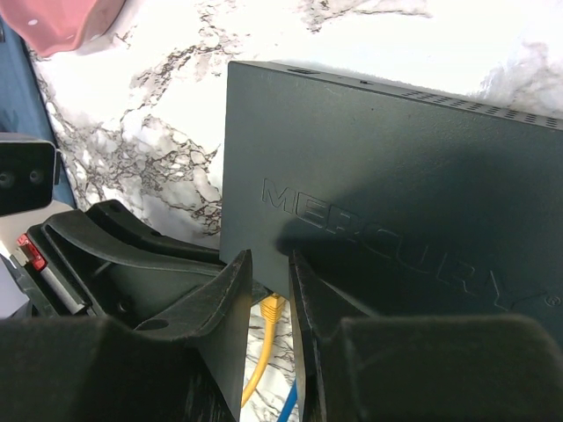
less depth (the surface at (259, 398) vs the surface at (62, 209))	the surface at (62, 209)
range the surface at (259, 398) to the surface at (291, 105)	217 mm
est. distance the surface at (64, 254) to the surface at (62, 209)	56 mm
the surface at (15, 120) z-depth	337 mm
the surface at (291, 105) camera range	130 mm
